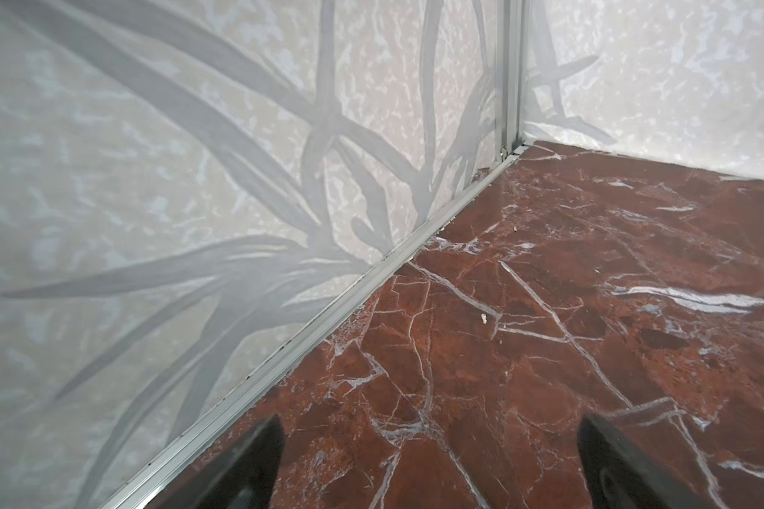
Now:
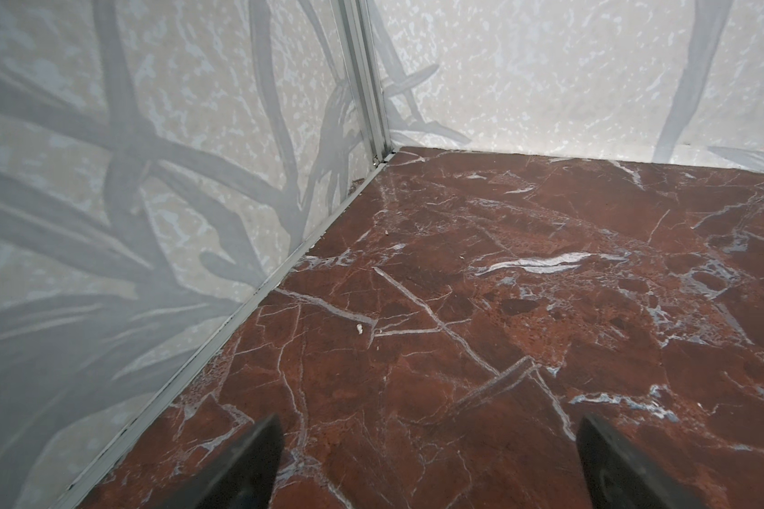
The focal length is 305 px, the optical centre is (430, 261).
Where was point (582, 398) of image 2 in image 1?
[738, 465]
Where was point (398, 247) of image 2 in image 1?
[526, 246]
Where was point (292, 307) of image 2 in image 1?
[422, 282]
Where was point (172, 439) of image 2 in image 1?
[325, 368]
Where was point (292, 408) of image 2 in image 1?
[420, 374]
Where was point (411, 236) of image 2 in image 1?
[541, 237]
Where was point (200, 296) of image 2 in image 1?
[345, 254]
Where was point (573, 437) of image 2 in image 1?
[720, 503]
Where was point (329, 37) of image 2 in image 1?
[487, 25]
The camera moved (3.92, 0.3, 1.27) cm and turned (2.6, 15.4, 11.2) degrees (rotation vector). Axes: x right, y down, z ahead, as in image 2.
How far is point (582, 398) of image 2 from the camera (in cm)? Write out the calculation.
In image 1: (738, 465)
Lens distortion: small, but non-square pixels can throw off triangulation
Estimated depth ≈ 17.9 cm
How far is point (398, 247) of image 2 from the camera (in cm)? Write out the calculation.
In image 1: (526, 246)
Lens distortion: small
Without the rotation = (526, 246) rotated by (-2.6, -15.4, -11.2) degrees = (438, 250)
Shift in x = 438 - 398 = 40 px
Pixels from centre = 438 - 430 = 8 px
Depth = (focal length × move right - pixels from centre × move ahead) / shift = (305 × 3.92 - 8 × 1.27) / 40 = (1195.6 - 10.16) / 40 = 1185.44 / 40 = 29.6 cm
